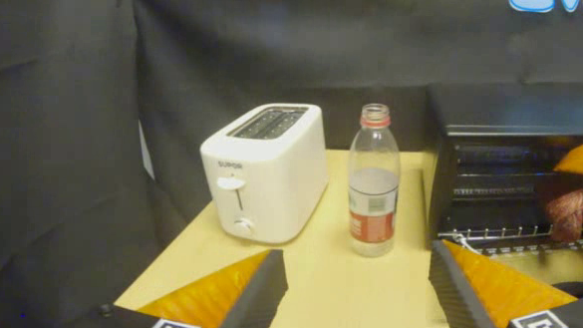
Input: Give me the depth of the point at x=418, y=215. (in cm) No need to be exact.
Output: Around 48 cm.
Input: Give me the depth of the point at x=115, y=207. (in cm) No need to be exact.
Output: Around 72 cm.
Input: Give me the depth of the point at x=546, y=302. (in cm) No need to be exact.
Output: Around 7 cm.
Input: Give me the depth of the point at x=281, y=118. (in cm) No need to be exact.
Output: Around 51 cm.
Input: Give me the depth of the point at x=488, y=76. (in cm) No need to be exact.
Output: Around 57 cm.
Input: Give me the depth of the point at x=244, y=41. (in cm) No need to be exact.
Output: Around 67 cm.
